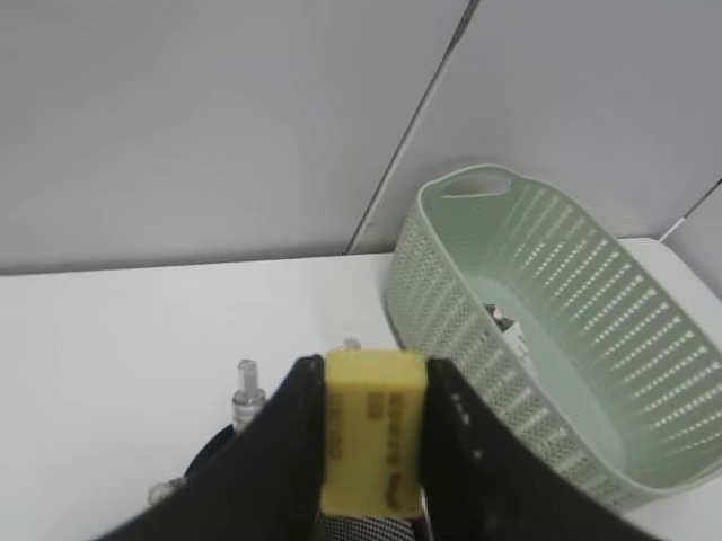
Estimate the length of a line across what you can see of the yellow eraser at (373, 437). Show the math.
Real size ≈ 3.3 cm
Endpoints: (371, 516), (376, 349)
Size in pixels = sqrt((376 - 371)^2 + (516 - 349)^2) = 167 px
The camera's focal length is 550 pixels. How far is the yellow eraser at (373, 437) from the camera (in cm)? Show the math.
Distance from the camera = focal length * real size / size in pixels = 550 * 3.3 / 167 = 10.9 cm
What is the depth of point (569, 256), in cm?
40.4
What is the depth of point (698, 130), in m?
0.479
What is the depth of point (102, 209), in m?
0.307
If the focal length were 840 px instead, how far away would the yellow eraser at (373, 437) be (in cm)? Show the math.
Distance from the camera = focal length * real size / size in pixels = 840 * 3.3 / 167 = 16.6 cm
